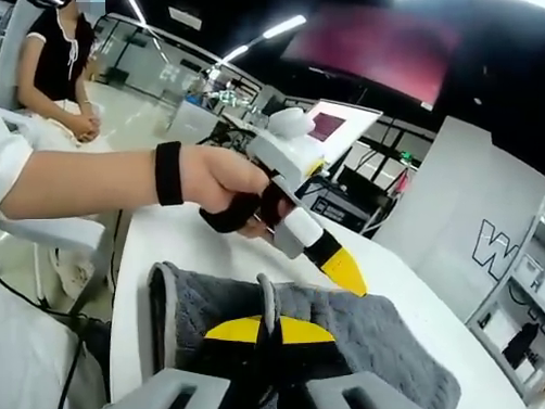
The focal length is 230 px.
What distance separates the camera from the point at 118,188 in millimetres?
174

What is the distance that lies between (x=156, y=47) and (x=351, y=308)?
6421mm

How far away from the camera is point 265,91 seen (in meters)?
5.070

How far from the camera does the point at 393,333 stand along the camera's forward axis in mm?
236

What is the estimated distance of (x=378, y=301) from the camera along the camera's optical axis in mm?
287

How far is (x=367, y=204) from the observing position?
271.6cm

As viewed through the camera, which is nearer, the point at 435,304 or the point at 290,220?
the point at 290,220

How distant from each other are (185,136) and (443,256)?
3488 millimetres

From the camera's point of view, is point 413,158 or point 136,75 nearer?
point 413,158

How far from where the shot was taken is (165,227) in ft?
0.729

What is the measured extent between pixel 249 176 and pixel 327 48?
0.690m

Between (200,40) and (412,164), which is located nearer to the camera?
(412,164)

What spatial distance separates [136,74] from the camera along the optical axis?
14.156 feet

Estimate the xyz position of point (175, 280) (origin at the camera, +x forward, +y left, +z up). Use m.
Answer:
(0.130, 0.061, -0.048)

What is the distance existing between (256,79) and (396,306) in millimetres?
5819

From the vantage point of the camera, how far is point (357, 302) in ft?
0.837

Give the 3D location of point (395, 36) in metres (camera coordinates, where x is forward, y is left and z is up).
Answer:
(0.482, -0.380, 0.515)
